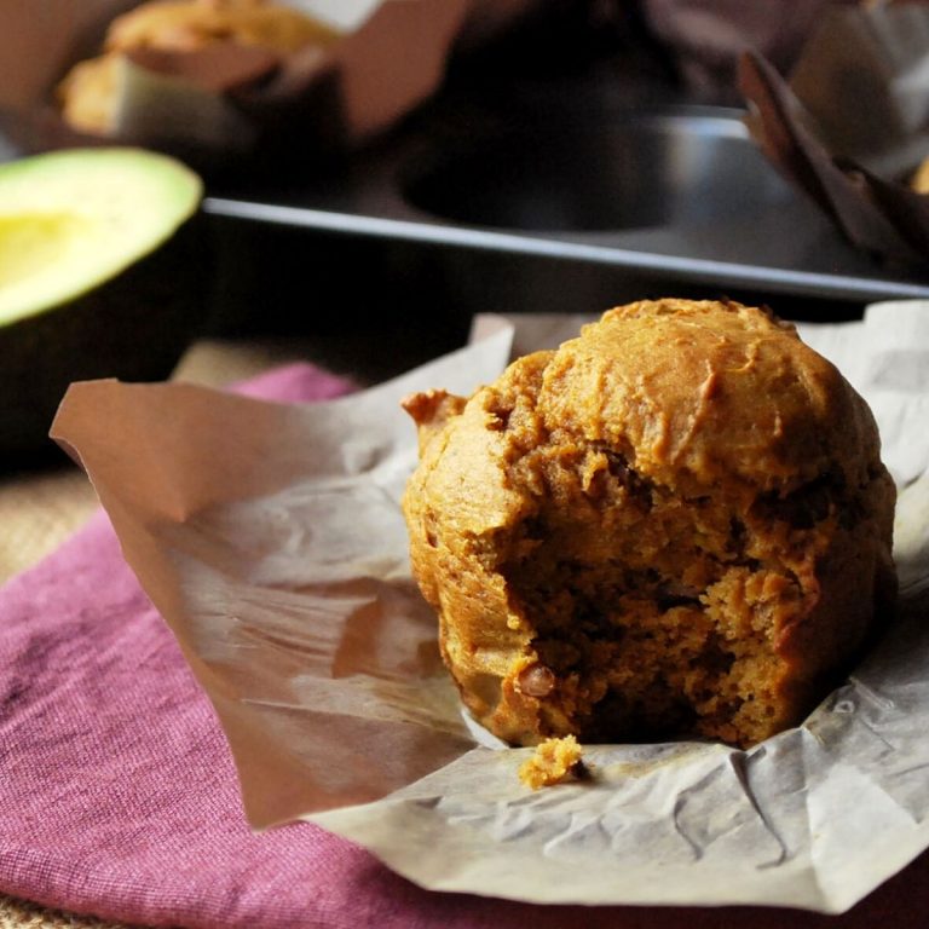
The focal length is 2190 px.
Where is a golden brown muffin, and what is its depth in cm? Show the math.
Position in the image: (653, 531)
Edge pixels: (421, 582), (889, 477)
Size in the image = sqrt((889 - 421)^2 + (582 - 477)^2) = 480 px
Real size ≈ 6.9 cm
Depth = focal length * real size / size in the image = 2190 * 6.9 / 480 = 31.5 cm
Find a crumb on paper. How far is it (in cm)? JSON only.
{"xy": [554, 763], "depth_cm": 30.6}
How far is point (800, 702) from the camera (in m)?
0.31
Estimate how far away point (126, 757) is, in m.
0.33
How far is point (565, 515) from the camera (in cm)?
31.2
